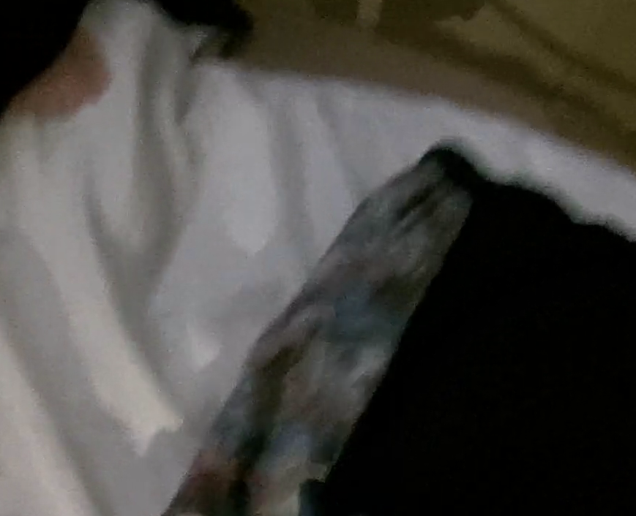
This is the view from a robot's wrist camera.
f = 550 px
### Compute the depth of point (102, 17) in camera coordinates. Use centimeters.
25.8 cm

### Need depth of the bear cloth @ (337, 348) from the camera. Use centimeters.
20.0 cm

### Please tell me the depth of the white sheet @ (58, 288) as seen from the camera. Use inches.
7.4 in

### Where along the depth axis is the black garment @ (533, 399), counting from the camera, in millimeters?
200 mm

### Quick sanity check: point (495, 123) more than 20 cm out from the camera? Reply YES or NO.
YES

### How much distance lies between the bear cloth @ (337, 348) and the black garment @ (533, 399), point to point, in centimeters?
8.3 cm

